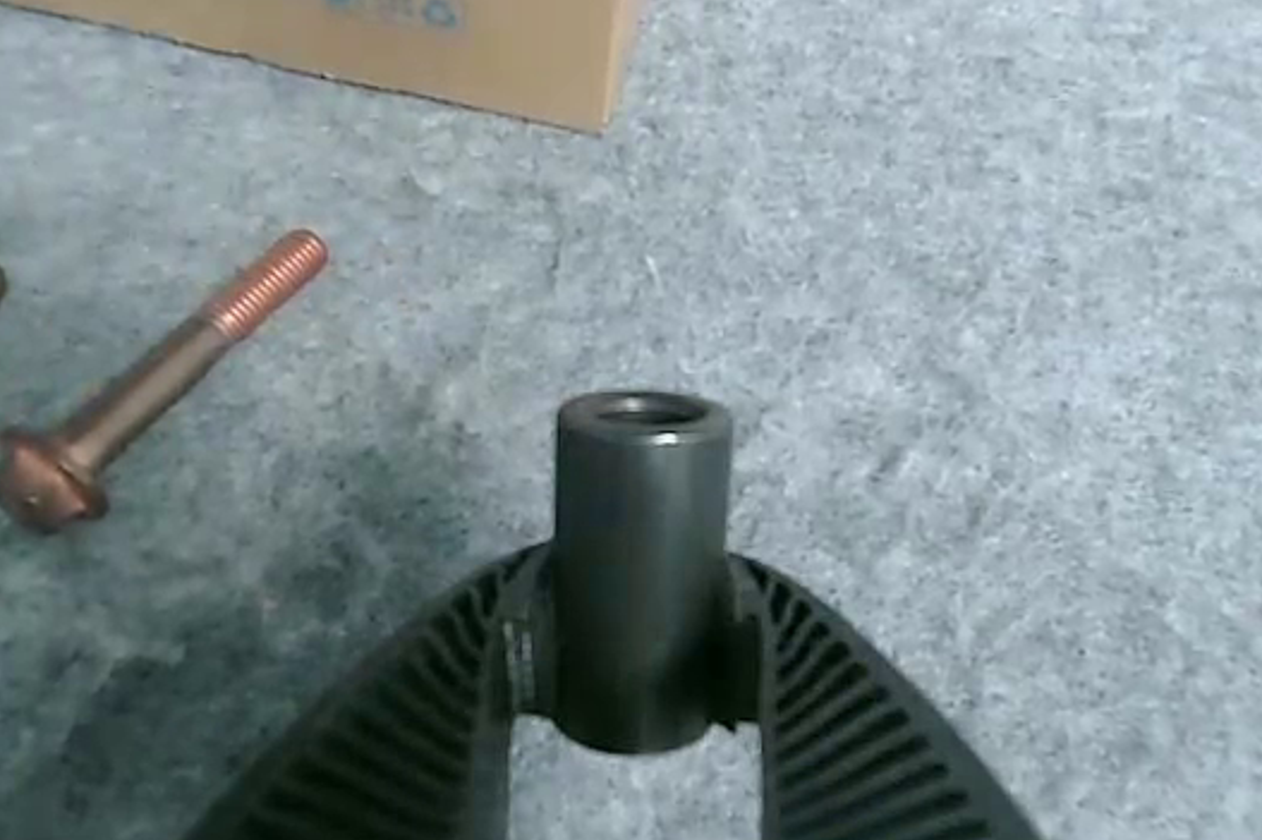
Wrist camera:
Based on the photo, the length of the black sleeve near [645, 515] is estimated at four centimetres.
In reality, the black sleeve near [645, 515] is two centimetres wide.
The image puts the black sleeve near [645, 515] at a depth of eleven centimetres.
